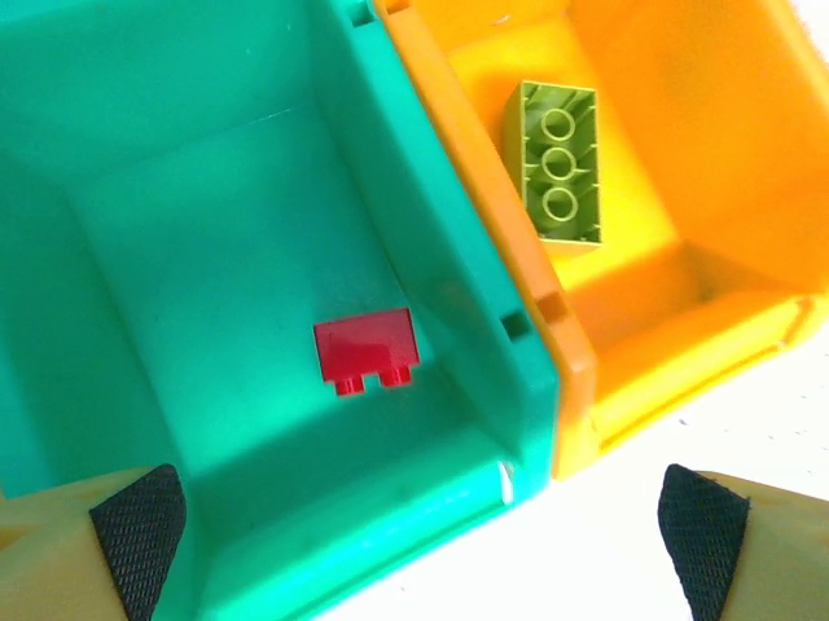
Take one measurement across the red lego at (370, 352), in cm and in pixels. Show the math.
True size ≈ 3.1 cm
Opposite edges: (319, 362), (415, 344)
Size in the image = sqrt((415 - 319)^2 + (362 - 344)^2) = 98 px
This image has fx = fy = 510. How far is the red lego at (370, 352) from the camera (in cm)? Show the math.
Distance from the camera = focal length * true size / size in the image = 510 * 3.1 / 98 = 16.1 cm
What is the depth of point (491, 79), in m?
0.216
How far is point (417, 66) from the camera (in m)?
0.127
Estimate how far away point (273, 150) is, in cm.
19.8
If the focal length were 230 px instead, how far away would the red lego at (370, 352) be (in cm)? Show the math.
Distance from the camera = focal length * true size / size in the image = 230 * 3.1 / 98 = 7.3 cm
